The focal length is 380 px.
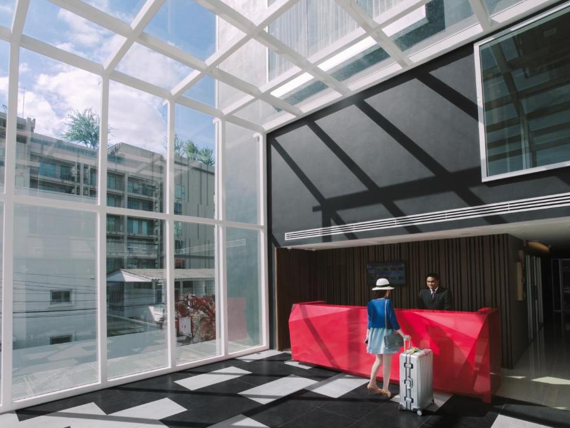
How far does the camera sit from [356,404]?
471cm

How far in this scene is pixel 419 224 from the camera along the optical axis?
5706mm

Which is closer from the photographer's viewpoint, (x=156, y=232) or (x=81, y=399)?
(x=81, y=399)

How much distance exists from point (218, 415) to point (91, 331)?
8.07 ft

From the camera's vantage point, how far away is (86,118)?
5.93 meters

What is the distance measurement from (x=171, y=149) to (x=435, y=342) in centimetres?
529

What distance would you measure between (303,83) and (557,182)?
4.49 metres

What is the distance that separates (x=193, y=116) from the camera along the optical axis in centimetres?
734

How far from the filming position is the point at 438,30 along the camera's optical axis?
558 centimetres

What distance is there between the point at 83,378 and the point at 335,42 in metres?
6.22

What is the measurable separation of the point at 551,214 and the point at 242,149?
226 inches

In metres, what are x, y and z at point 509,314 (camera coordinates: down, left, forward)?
(1.68, -3.77, 6.30)

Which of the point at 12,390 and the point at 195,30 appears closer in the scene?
the point at 12,390

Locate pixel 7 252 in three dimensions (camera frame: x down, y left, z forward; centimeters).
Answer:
(50, 357, 487)

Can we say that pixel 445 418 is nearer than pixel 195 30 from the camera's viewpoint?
Yes

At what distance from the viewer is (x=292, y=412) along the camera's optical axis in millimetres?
4476

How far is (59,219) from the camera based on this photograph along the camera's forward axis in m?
5.46

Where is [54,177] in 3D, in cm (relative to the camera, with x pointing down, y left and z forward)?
(-53, 335, 549)

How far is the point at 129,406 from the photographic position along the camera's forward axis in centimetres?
479

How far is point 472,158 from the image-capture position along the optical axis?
5231 mm

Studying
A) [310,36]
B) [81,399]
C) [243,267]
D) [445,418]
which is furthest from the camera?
[243,267]

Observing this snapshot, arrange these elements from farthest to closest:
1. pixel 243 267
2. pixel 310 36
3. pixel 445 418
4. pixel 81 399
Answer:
pixel 243 267 → pixel 310 36 → pixel 81 399 → pixel 445 418

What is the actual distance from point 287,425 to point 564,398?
3508 millimetres
